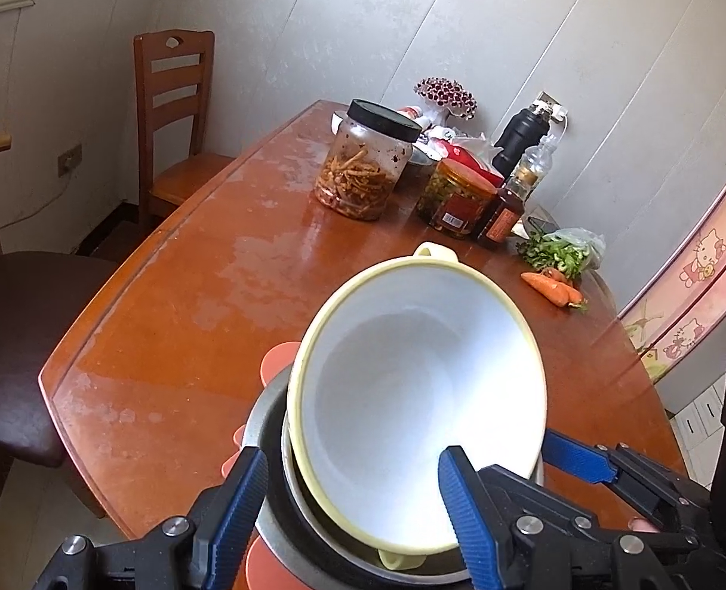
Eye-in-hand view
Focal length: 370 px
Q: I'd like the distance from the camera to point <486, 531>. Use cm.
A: approx. 6.7 cm
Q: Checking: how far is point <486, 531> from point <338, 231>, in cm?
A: approx. 37.7 cm
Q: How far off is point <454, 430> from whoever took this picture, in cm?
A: approx. 15.1 cm
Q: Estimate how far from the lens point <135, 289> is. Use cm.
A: approx. 24.2 cm
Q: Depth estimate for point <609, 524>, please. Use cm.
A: approx. 24.7 cm
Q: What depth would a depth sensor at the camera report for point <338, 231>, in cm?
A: approx. 41.8 cm
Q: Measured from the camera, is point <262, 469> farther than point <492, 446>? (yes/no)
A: no
